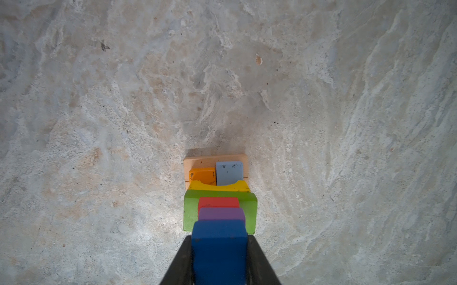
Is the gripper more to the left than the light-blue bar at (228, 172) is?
yes
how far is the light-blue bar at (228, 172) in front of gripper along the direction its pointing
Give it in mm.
about 84 mm
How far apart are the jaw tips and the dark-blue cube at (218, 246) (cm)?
about 0.8 cm
